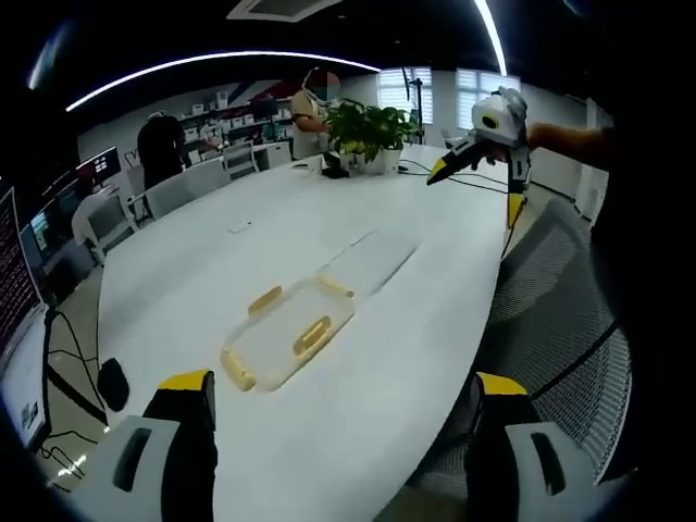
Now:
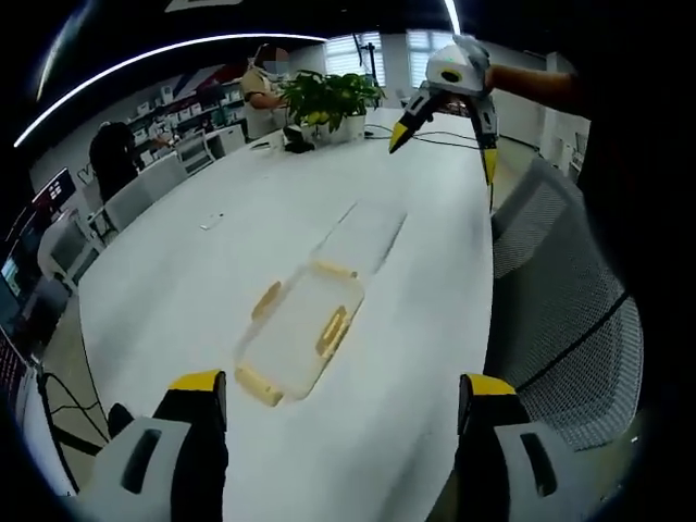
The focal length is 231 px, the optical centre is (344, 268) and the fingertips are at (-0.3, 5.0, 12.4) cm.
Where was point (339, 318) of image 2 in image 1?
[322, 326]
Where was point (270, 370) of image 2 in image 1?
[252, 361]
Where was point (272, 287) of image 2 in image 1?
[273, 289]
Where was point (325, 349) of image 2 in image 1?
[303, 351]
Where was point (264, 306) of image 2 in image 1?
[262, 306]
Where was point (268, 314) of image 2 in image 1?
[263, 314]
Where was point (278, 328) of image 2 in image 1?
[269, 327]
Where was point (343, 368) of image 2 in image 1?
[318, 371]
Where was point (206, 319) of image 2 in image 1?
[210, 307]
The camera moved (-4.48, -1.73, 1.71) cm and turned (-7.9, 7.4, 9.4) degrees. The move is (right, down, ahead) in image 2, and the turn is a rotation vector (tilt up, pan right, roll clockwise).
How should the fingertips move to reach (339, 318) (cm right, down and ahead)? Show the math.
Same point in image 1: (322, 326)
Lens distortion: small
Corrected for the turn = (322, 326) rotated by (7.9, -7.4, -9.4) degrees = (300, 299)
Shift in x = 300 − 339 = -39 px
Pixels from centre = 300 − 344 = -44 px
Depth = (focal length × move right − pixels from centre × move ahead) ÷ shift = (231 × (-4.48) − (-44) × 1.71) ÷ (-39) = (-1034.88 − (-75.24)) ÷ (-39) = -959.64 ÷ (-39) = 24.6 cm
Right of the camera = (x − centre x) × depth ÷ focal length = (339 − 344) × 24.6 ÷ 231 = -0.5 cm
Down from the camera = (y − centre y) × depth ÷ focal length = (318 − 268) × 24.6 ÷ 231 = 5.3 cm
Offset = (right, down, depth) − fingertips = (-0.5, 5.3, 24.6) − (-0.3, 5.0, 12.4) = (-0.2, 0.3, 12.2) cm
Between the fingers? no
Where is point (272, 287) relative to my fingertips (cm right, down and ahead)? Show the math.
Same point in image 1: (273, 289)
Lens distortion: small
Corrected for the turn = (273, 289) rotated by (7.9, -7.4, -9.4) degrees = (242, 272)
Shift in x = 242 − 272 = -30 px
Pixels from centre = 242 − 344 = -102 px
Depth = (focal length × move right − pixels from centre × move ahead) ÷ shift = (231 × (-4.48) − (-102) × 1.71) ÷ (-30) = (-1034.88 − (-174.42)) ÷ (-30) = -860.46 ÷ (-30) = 28.7 cm
Right of the camera ≈ -9.4 cm
Down from the camera ≈ 2.4 cm
Offset = (right, down, depth) − fingertips = (-9.4, 2.4, 28.7) − (-0.3, 5.0, 12.4) = (-9.1, -2.6, 16.3) cm
Between the fingers? no
